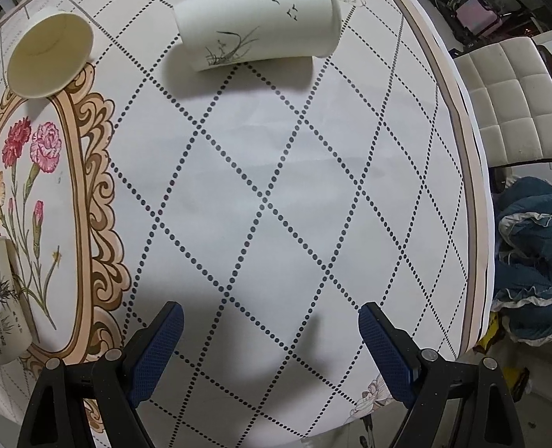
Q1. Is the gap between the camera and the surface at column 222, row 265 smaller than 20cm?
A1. Yes

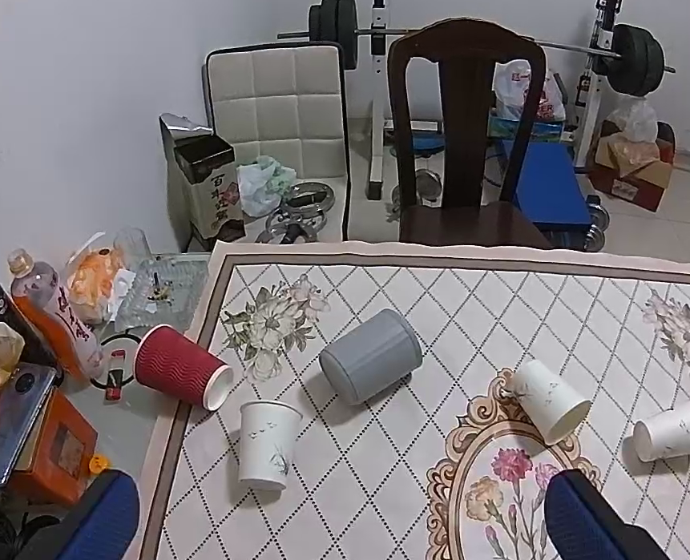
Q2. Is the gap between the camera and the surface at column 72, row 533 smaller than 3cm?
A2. No

